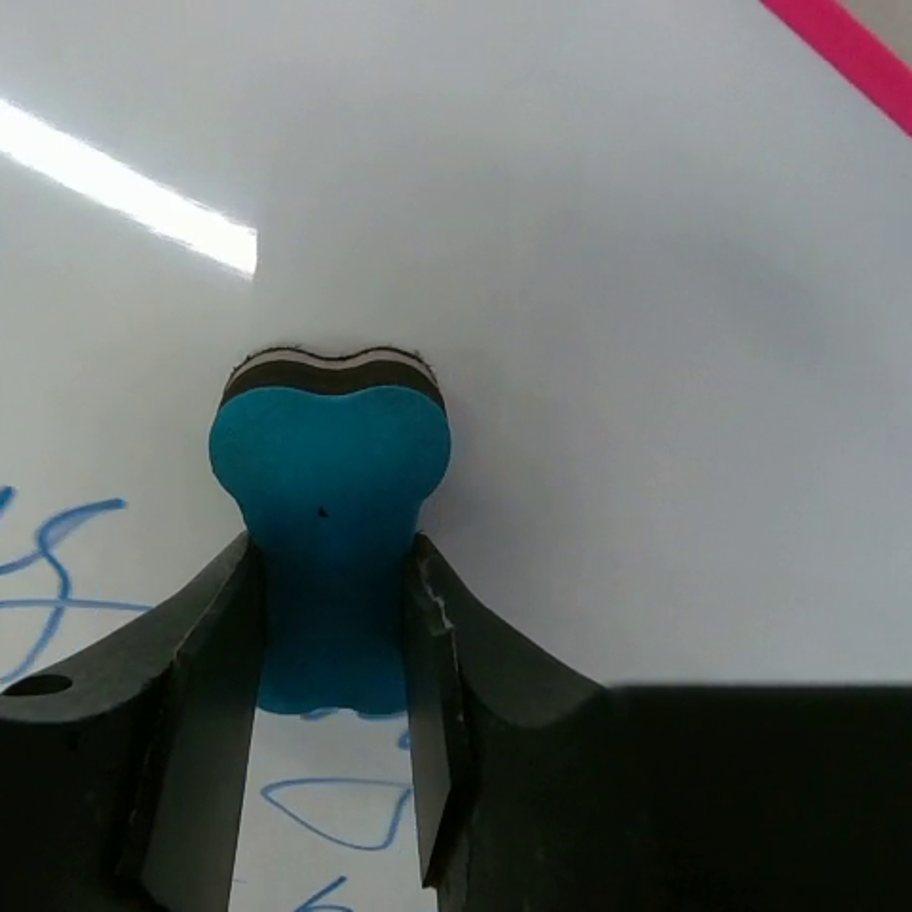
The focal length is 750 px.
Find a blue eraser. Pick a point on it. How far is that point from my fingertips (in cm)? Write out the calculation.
Where the fingertips would meet: pixel (337, 550), depth ≈ 14.9 cm
Blue eraser: pixel (327, 447), depth ≈ 11.5 cm
Forward = object depth − fingertip depth = 11.5 − 14.9 = -3.4 cm
Right of the fingertips ≈ 0.0 cm
Down from the fingertips ≈ -2.0 cm
Total distance = √(forward² + right² + down²) = √((-3.4)² + 0.0² + (-2.0)²) = 3.9 cm
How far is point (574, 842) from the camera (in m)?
0.036
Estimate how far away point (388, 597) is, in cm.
13.0
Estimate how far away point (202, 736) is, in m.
0.080
